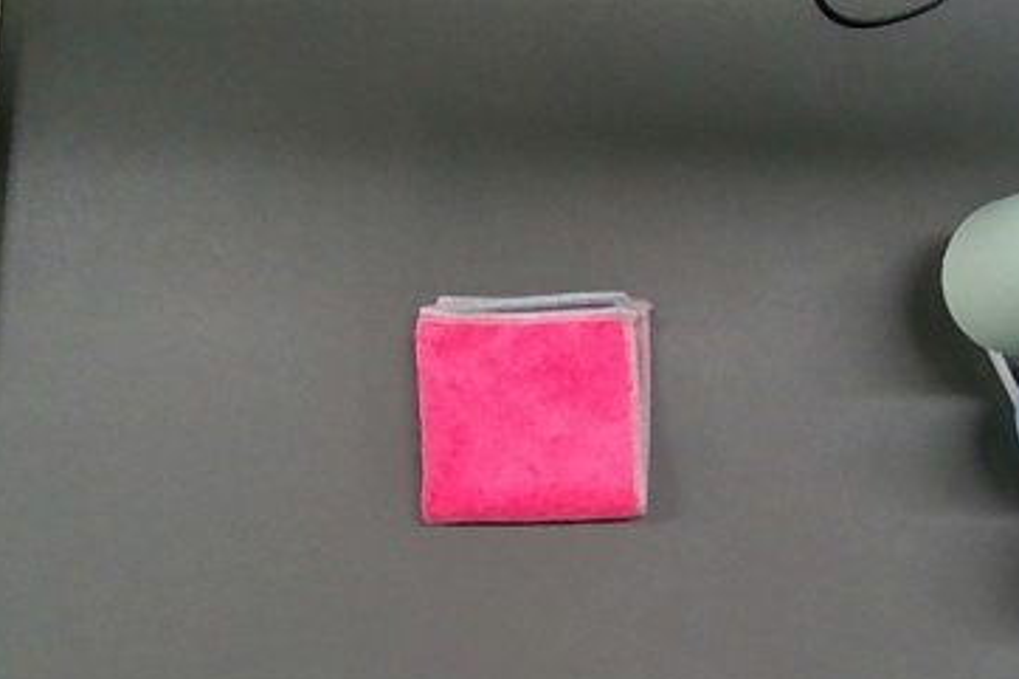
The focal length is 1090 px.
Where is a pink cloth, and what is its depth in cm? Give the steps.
Location: (533, 384)
Opposite edges: (420, 408), (646, 408)
Apparent size = 646 − 420 = 226 px
Actual size ≈ 12.1 cm
Depth = focal length × actual size / apparent size = 1090 × 12.1 / 226 = 58.4 cm
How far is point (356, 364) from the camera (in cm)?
60.6
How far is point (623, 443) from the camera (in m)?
0.583
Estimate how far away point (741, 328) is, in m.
0.595
